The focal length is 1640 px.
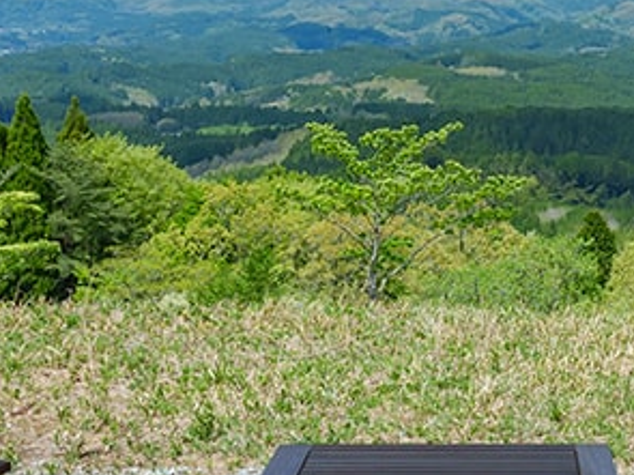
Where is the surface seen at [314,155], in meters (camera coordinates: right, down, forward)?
(-0.01, -0.63, 12.68)

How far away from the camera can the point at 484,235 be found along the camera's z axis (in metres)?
12.0

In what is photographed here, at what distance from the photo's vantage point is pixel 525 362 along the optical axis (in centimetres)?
781

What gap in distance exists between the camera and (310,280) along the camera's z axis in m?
11.9

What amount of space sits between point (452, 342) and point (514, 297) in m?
3.29

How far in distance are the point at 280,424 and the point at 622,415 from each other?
154cm

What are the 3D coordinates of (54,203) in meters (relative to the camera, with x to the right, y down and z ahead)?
(-1.95, -0.26, 12.38)

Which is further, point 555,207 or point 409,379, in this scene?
point 555,207

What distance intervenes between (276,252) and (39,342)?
364 cm

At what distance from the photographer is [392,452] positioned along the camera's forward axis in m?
2.65

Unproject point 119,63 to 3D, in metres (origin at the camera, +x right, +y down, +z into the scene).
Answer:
(-1.59, -1.41, 13.37)

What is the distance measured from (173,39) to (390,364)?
239 inches

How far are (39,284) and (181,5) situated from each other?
9.26 feet

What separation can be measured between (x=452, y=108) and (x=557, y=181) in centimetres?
114

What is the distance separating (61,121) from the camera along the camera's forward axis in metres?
12.8

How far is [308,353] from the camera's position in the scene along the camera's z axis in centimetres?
826

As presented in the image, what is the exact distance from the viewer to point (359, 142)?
12752 millimetres

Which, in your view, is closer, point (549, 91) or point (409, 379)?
point (409, 379)

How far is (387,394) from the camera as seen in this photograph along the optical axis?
785 cm

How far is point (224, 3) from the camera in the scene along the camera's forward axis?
13.9 metres
